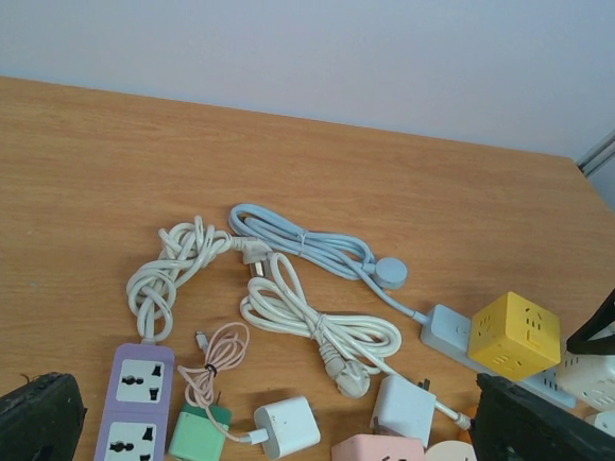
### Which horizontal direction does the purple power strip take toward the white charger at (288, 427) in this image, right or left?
right

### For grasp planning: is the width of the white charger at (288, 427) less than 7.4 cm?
yes

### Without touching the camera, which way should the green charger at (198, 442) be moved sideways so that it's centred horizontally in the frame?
right

